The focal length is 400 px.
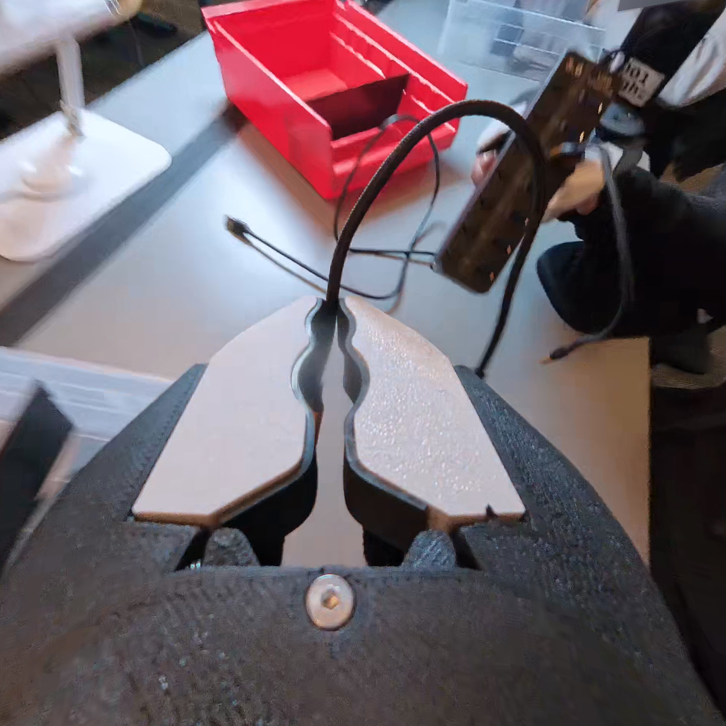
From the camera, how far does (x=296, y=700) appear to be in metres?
0.045

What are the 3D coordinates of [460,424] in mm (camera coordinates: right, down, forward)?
(19, 12, 83)

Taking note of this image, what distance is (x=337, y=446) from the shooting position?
1.142ft

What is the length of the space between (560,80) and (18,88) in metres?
2.193

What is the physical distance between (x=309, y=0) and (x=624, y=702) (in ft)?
2.425

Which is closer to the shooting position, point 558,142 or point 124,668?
point 124,668

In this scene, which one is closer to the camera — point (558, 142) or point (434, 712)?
point (434, 712)

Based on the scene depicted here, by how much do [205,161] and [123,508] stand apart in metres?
0.528

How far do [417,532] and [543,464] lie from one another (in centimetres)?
2.7

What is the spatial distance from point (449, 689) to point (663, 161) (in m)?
1.238

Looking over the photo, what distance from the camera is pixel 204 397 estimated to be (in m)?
0.084

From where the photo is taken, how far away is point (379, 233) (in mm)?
473

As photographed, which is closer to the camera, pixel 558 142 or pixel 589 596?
pixel 589 596

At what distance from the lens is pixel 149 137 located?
0.478 meters

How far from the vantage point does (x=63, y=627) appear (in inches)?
1.99

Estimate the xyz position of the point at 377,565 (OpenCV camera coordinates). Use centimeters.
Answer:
(0.9, 14.8, 31.4)

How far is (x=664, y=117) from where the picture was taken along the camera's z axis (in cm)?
88.1

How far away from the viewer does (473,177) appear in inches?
13.69

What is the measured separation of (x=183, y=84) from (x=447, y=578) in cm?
71.7

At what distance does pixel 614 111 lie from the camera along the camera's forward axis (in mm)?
323

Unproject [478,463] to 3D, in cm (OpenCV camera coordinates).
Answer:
(2.0, 1.8, 7.6)
